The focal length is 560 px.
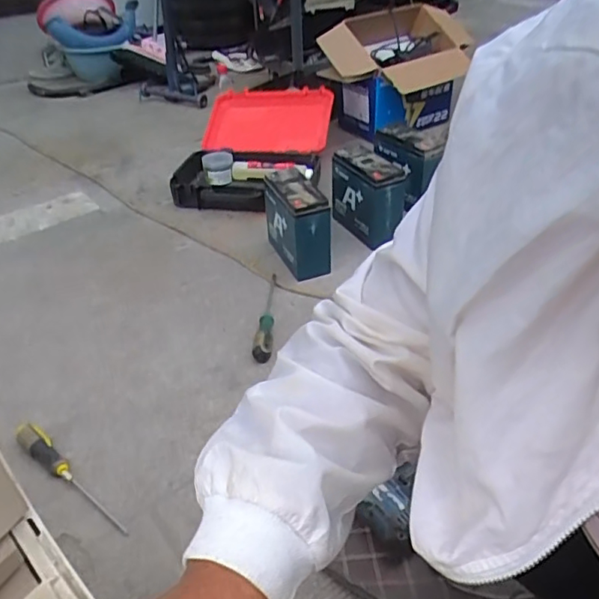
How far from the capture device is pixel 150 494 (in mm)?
766

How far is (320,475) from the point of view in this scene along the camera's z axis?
11.34 inches

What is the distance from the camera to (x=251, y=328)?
1067mm

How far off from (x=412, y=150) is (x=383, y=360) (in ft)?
3.72

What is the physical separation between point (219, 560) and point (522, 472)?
14.6 centimetres

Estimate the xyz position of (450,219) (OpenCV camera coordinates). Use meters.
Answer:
(0.071, -0.038, 0.263)

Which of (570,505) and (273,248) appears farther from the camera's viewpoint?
(273,248)

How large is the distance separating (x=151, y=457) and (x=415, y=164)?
0.93 m

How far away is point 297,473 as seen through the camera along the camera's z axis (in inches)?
11.29

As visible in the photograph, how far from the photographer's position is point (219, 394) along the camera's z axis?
0.95 meters

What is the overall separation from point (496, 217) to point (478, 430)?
9.5 centimetres

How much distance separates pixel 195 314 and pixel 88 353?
0.21 metres

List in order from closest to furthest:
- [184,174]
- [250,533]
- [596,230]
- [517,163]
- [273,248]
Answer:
[596,230] → [517,163] → [250,533] → [273,248] → [184,174]

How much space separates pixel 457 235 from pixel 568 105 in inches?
2.71

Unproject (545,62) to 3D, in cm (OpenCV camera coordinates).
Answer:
(10.5, -10.2, 24.0)

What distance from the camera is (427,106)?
1.96 metres

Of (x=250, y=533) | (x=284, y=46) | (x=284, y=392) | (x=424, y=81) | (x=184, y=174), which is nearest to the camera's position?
(x=250, y=533)

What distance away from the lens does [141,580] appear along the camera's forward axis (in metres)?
0.67

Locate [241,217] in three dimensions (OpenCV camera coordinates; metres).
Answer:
(-0.148, -0.209, 1.423)

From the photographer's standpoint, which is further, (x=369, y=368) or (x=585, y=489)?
(x=369, y=368)

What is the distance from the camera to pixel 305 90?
188.1 centimetres

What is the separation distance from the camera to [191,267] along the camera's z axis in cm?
122.8

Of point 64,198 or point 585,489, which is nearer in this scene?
point 585,489
